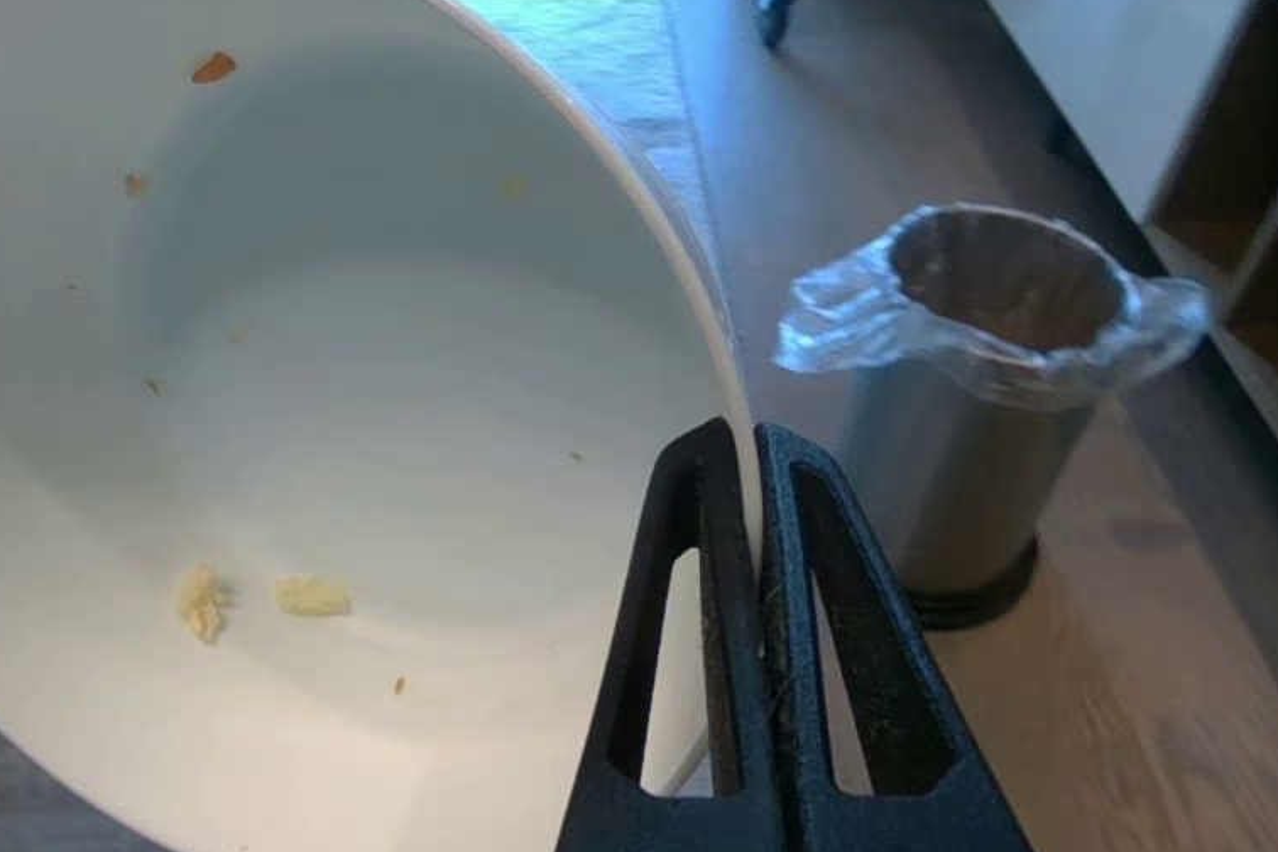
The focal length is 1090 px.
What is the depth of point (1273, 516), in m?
1.105
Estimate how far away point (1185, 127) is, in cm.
118.9
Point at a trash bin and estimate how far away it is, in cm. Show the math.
Position in the image: (944, 460)
Edge pixels: (804, 276), (1065, 458)
Apparent size = √((1065 − 804)² + (458 − 276)²) = 318 px
Real size ≈ 24.7 cm
Distance from the camera = focal length × real size ÷ apparent size = 1090 × 24.7 ÷ 318 = 84.7 cm
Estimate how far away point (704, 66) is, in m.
1.673
